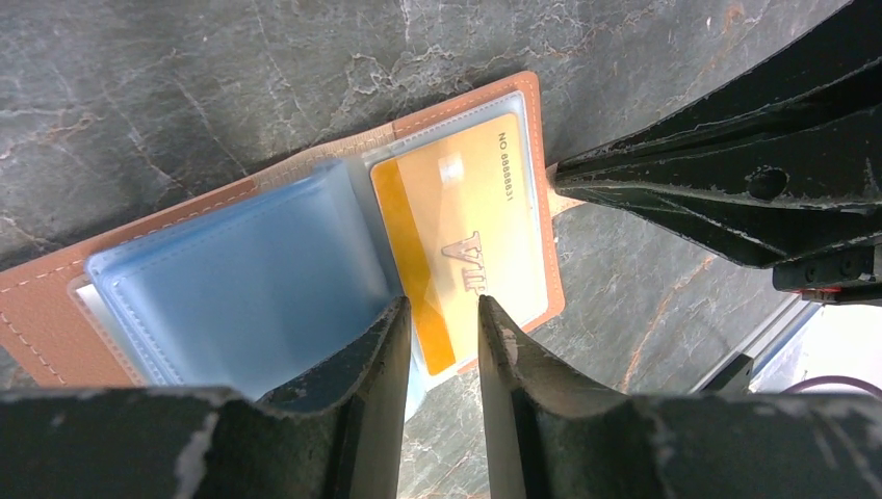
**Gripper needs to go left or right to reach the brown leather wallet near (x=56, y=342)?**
Left.

